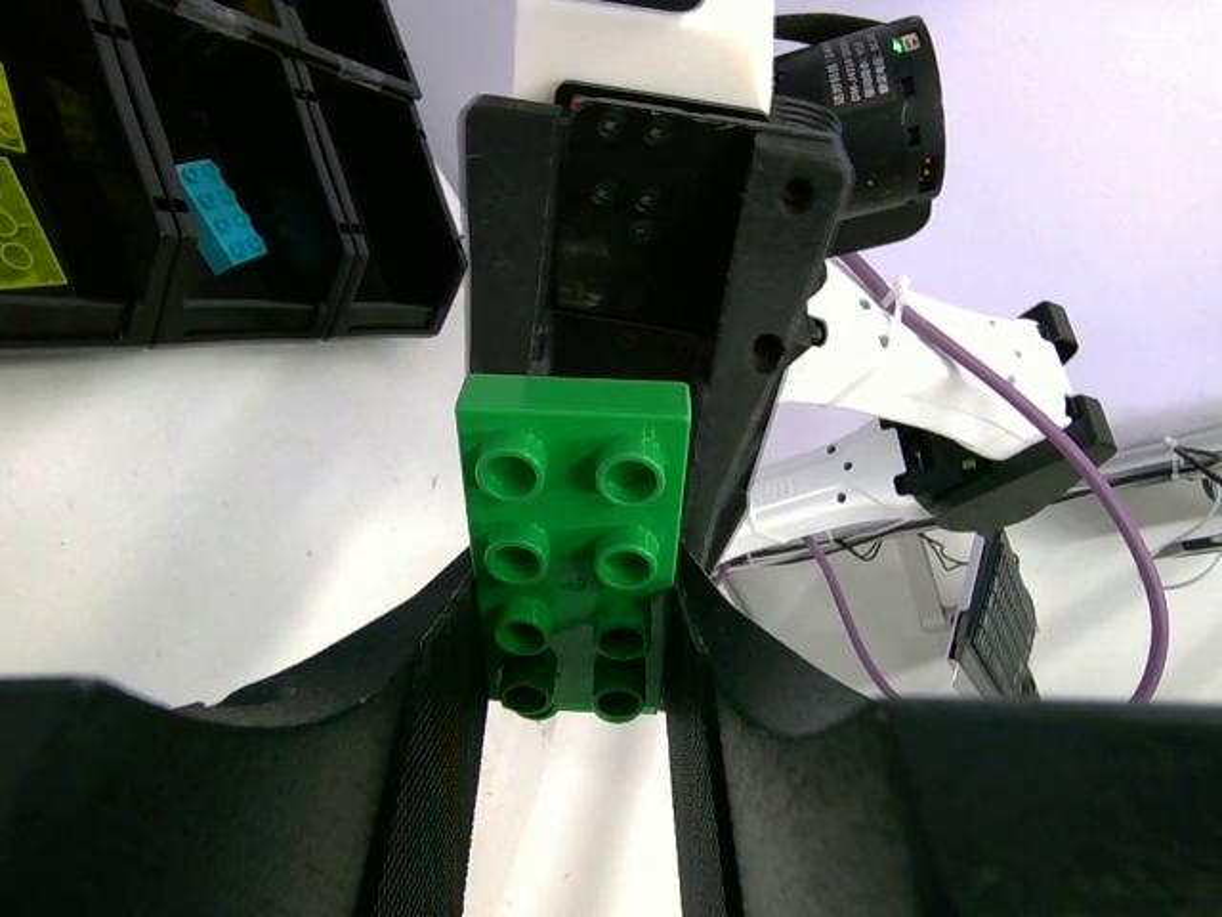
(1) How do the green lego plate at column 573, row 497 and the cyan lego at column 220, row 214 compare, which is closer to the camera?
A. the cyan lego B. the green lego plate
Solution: B
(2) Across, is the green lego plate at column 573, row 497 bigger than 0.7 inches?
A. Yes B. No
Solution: A
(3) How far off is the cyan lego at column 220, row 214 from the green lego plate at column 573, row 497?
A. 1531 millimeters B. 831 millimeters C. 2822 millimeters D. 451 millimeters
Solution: D
